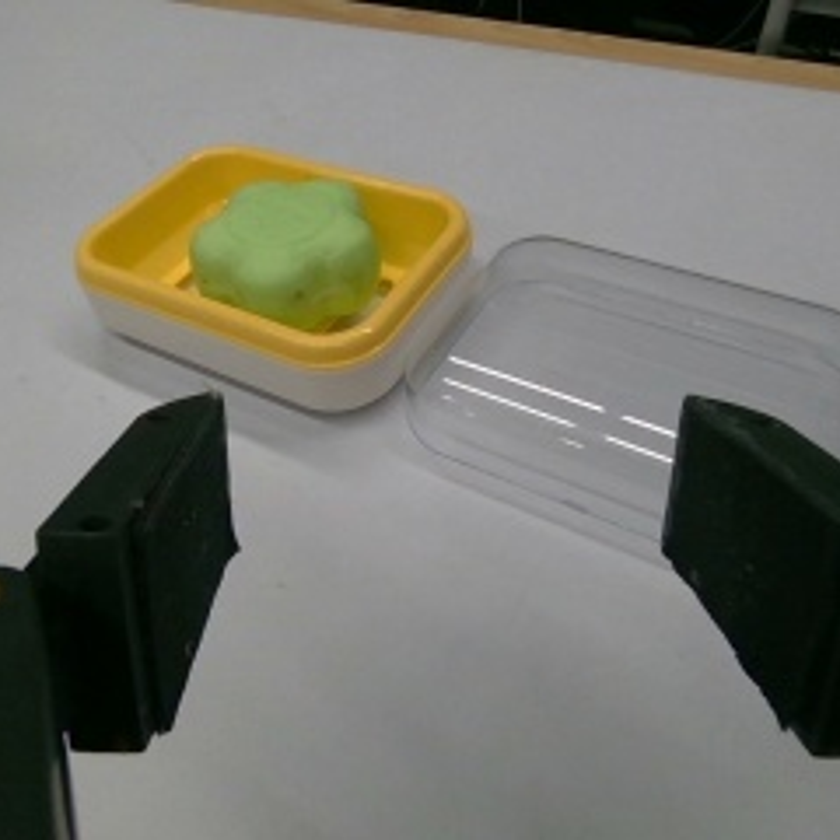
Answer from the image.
If you stood in front of the camera, facing it, which way, right or left, would you turn your head to look straight at the green soap? -> right
Dragging the green soap to the left in the image: toward the centre or away from the centre? -> away from the centre
